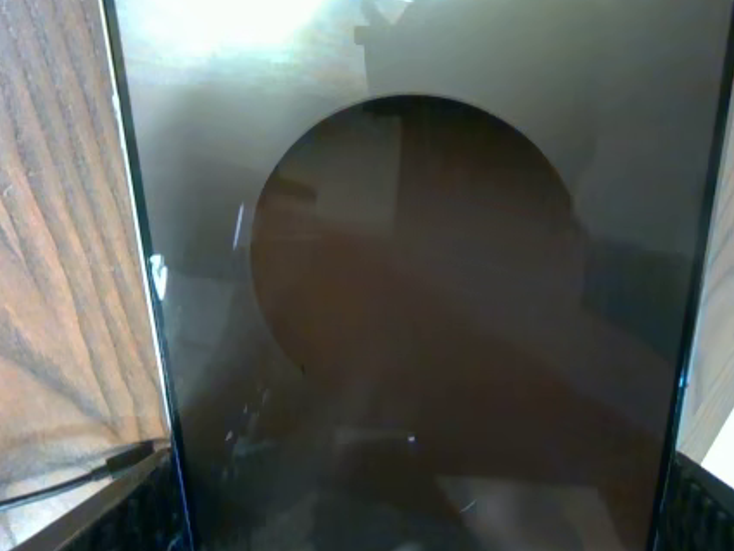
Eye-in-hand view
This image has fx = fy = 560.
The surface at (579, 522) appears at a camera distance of 0.086 metres.
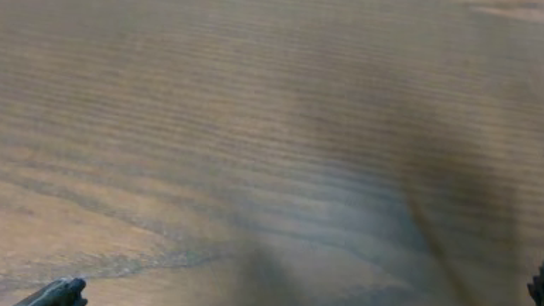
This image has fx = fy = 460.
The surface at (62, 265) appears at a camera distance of 0.188 metres.
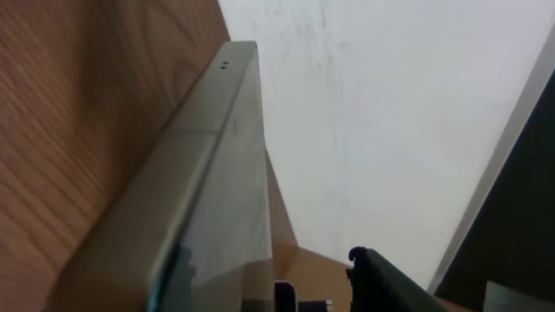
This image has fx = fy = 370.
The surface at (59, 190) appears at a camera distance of 0.323 metres.
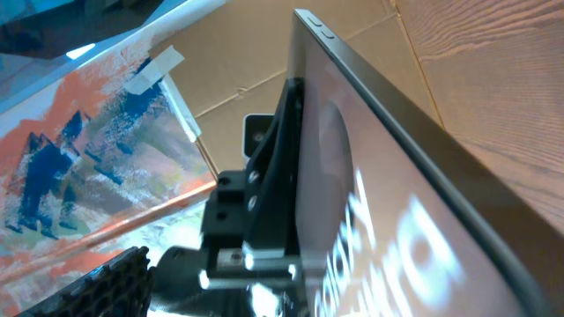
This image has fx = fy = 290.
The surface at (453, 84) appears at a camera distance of 0.551 metres.
